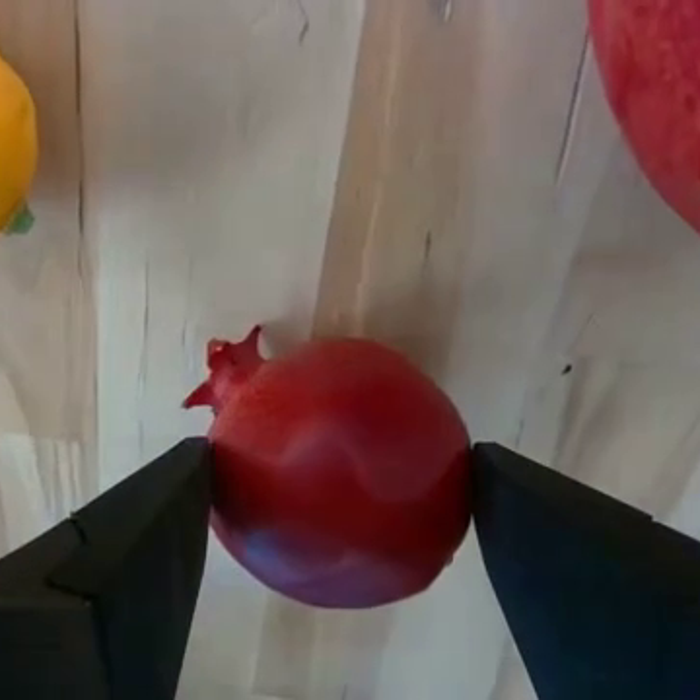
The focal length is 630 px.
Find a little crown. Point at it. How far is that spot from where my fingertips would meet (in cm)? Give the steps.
Where the fingertips would meet: pixel (342, 466), depth: about 11.0 cm
Little crown: pixel (335, 467), depth: about 9.5 cm
Ahead = object depth - fingertip depth = 9.5 - 11.0 = -1.5 cm
Right of the fingertips: about -0.2 cm
Down from the fingertips: about -0.2 cm
Total distance = sqrt(ahead^2 + right^2 + down^2) = sqrt((-1.5)^2 + (-0.2)^2 + (-0.2)^2) = 1.5 cm
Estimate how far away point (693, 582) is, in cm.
6.0
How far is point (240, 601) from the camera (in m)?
0.163
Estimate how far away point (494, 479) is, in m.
0.094
